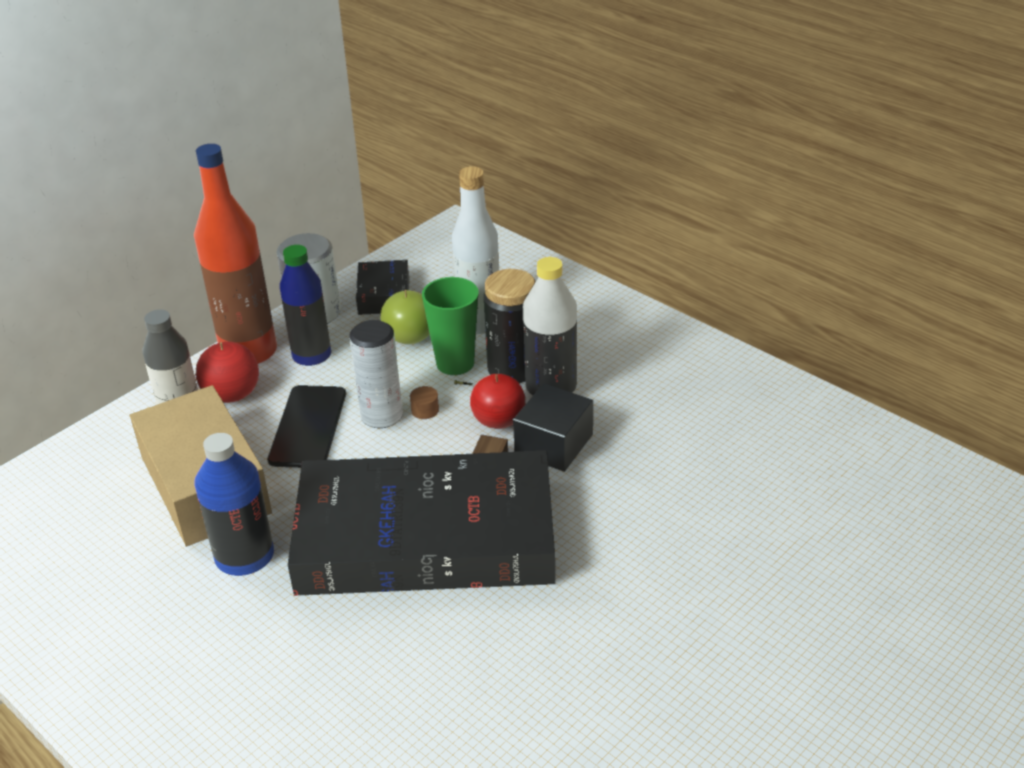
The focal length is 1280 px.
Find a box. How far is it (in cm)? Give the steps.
Pixel: (422, 523)
Opposite edges: (293, 528), (551, 517)
Size in pixels = sqrt((551 - 293)^2 + (528 - 517)^2) = 258 px
Real size: about 27.9 cm
Depth = focal length * real size / size in pixels = 1280 * 27.9 / 258 = 138.4 cm
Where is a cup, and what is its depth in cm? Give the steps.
Pixel: (452, 322)
Opposite edges: (450, 277), (450, 374)
Size in pixels = 374 - 277 = 97 px
Real size: about 12.5 cm
Depth = focal length * real size / size in pixels = 1280 * 12.5 / 97 = 164.9 cm
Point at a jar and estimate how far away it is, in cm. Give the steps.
Pixel: (506, 321)
Opposite edges: (500, 373), (511, 269)
Size in pixels = sqrt((511 - 500)^2 + (373 - 269)^2) = 105 px
Real size: about 13.5 cm
Depth = focal length * real size / size in pixels = 1280 * 13.5 / 105 = 164.6 cm
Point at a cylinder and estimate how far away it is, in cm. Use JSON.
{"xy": [424, 402], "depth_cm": 158.5}
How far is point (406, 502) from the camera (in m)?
1.415
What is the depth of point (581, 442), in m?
1.537
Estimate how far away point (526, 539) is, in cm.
136.6
